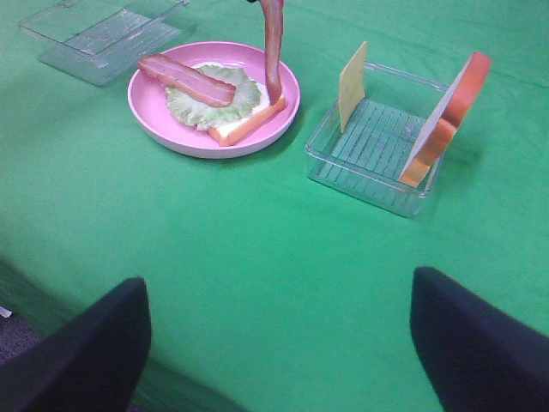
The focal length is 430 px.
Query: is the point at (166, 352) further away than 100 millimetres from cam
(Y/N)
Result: Y
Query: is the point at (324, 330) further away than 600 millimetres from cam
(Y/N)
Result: N
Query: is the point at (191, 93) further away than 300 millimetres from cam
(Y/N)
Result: Y
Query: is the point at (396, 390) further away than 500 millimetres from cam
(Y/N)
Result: N
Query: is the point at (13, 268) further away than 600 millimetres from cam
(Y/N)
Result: N
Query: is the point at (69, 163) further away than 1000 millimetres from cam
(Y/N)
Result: N
